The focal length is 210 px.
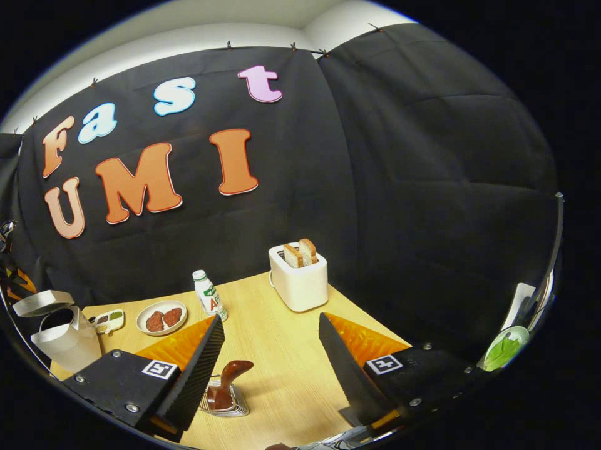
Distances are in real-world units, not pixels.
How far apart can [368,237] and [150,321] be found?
1.020 metres

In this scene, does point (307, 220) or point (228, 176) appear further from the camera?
point (307, 220)

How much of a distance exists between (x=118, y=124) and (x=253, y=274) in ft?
3.375

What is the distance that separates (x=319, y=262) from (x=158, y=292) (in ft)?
2.552

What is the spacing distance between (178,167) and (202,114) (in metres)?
0.284

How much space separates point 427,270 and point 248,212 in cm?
80.5

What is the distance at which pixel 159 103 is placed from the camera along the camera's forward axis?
0.550 metres

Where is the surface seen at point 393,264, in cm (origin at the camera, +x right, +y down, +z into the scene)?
(43.3, 20.0, 84.0)

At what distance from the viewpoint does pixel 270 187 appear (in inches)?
33.44

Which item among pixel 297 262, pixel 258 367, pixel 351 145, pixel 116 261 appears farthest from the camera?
pixel 351 145

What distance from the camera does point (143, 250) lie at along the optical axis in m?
0.662

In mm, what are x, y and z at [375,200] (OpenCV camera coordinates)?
(348, -128, 880)

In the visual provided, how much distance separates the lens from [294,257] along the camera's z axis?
20.94 inches

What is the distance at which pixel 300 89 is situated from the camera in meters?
0.814

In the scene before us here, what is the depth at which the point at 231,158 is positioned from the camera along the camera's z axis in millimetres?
752

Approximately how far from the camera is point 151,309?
1.782 feet

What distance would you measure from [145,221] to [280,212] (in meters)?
0.595

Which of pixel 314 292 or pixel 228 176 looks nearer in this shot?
pixel 314 292

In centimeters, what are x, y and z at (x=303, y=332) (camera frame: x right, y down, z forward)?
(2.0, 31.6, 45.5)

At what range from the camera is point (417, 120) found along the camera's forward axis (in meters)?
0.582

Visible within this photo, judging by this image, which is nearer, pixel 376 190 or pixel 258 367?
pixel 258 367

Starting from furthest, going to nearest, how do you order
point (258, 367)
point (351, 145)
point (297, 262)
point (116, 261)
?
point (351, 145)
point (116, 261)
point (297, 262)
point (258, 367)

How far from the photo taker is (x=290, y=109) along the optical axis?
81.8 cm
